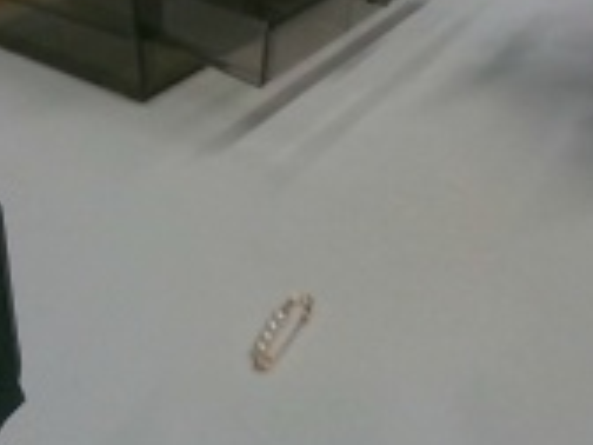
Question: Would you say the point at (79, 100) sits under 76 cm away from the camera? (yes/no)
Answer: Yes

Question: So how far away from us is the point at (280, 432) in this picture (cm)? Answer in a sentence.
Answer: The depth is 24.3 cm.

Question: Need depth of the small gold hair clip from the camera. In cm, please. Answer in a sentence.
Answer: The camera is 27.8 cm from the small gold hair clip.

